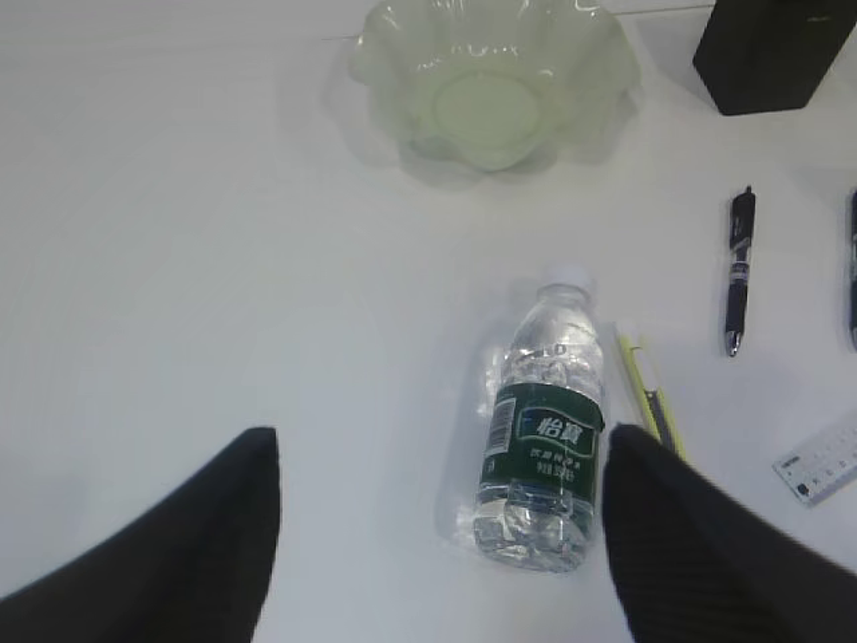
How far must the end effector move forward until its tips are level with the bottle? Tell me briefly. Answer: 17.7 cm forward.
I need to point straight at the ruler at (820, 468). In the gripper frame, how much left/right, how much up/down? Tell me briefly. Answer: Go 22.5 cm right and 15.9 cm down.
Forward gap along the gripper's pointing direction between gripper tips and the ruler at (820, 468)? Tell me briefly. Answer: That'd be 22.7 cm.
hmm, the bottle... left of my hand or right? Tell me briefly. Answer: Confirmed: right.
